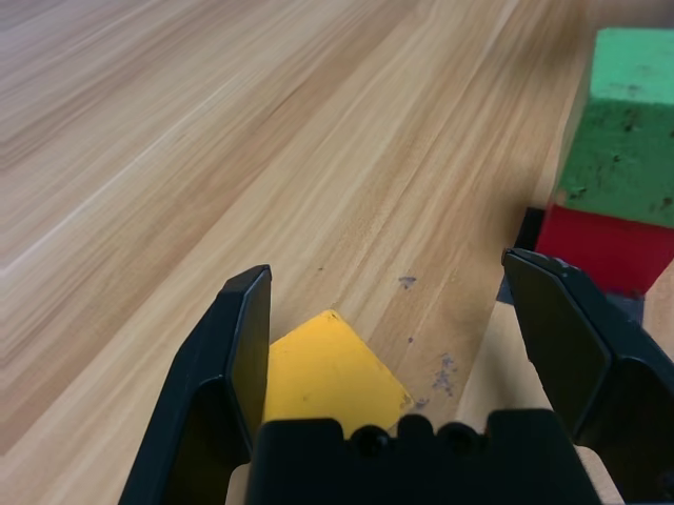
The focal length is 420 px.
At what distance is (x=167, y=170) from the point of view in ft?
0.826

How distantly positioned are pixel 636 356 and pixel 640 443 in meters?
0.015

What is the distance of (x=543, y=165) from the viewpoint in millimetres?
212

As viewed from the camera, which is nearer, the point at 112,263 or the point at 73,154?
the point at 112,263

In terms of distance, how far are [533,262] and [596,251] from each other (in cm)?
5.9

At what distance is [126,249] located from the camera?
0.214m

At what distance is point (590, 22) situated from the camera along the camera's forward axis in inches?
11.47

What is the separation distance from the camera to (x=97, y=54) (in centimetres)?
37.1

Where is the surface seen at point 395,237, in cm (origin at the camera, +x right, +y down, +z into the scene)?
(2.7, -0.7, 19.6)

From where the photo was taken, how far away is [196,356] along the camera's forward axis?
85 millimetres

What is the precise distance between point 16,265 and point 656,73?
0.284 m

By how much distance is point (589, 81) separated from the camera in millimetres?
120

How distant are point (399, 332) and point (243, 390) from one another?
3.48 inches

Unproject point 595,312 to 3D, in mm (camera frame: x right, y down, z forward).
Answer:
(54, 13, 87)

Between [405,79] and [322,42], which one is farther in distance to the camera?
[322,42]

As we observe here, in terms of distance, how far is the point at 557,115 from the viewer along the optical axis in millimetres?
236

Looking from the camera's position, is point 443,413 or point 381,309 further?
point 381,309
